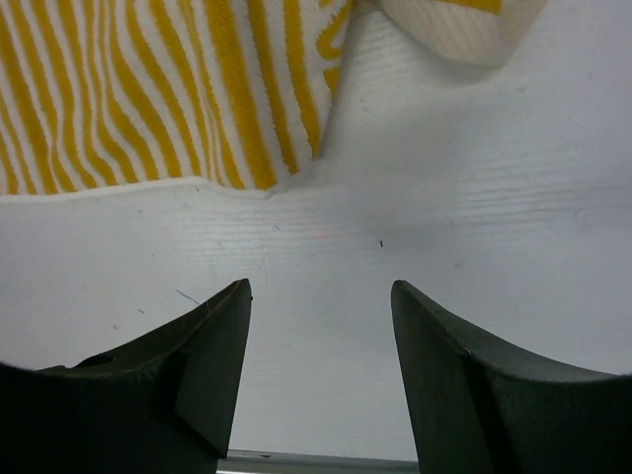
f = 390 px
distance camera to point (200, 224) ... 9.5in
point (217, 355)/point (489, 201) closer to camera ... Point (217, 355)
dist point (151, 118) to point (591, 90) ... 8.4in
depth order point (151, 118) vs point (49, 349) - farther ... Point (49, 349)
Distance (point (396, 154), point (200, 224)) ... 4.9in
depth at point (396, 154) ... 7.8in
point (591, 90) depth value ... 6.7in
